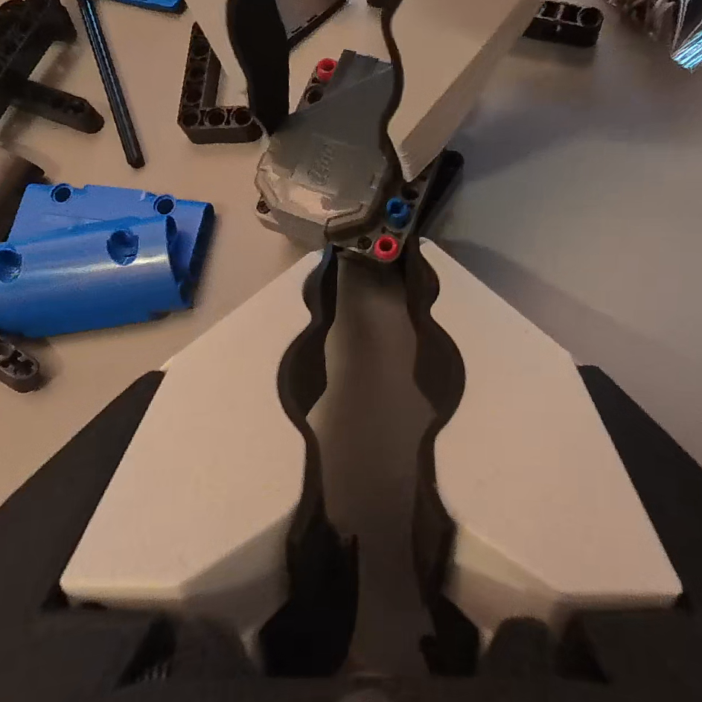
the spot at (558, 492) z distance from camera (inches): 2.9
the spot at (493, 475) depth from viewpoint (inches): 3.0
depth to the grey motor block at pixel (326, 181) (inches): 5.5
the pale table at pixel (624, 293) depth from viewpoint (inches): 5.9
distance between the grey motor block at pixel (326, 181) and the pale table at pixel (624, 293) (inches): 3.2
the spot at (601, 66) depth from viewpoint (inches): 6.4
